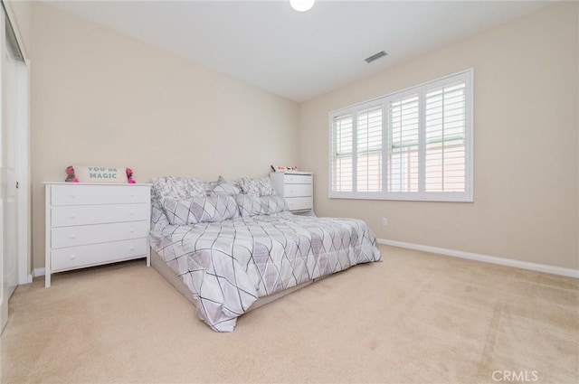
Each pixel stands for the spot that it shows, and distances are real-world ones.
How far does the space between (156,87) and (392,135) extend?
3.20 m

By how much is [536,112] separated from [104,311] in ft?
13.3

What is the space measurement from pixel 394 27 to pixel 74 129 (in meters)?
3.53

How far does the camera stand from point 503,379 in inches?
39.7

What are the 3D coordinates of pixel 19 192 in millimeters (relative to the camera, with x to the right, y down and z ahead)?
(-2251, 0, 2006)

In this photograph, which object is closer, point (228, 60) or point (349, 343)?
point (349, 343)

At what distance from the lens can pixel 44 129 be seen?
2.29 meters

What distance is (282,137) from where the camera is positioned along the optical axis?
14.9 feet

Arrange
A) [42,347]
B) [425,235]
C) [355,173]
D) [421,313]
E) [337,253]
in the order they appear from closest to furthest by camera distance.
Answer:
[42,347] < [421,313] < [337,253] < [425,235] < [355,173]

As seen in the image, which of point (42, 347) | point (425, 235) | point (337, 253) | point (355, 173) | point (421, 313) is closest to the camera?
point (42, 347)

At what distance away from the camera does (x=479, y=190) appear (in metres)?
2.71

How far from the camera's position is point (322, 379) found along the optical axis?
1.00 metres

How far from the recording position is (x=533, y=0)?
2.24 m

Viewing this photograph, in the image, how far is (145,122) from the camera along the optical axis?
2906 millimetres

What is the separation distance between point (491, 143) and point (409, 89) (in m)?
1.20

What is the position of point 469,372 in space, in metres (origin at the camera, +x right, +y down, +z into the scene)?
(0.78, 0.78, 1.04)

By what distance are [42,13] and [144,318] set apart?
9.85ft

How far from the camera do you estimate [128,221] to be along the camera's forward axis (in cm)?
239

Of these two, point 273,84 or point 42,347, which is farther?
point 273,84

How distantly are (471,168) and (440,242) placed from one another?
37.9 inches

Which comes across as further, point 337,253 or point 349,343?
point 337,253

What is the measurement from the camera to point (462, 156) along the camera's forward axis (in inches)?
111

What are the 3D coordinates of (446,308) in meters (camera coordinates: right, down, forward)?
(1.05, 0.78, 1.61)
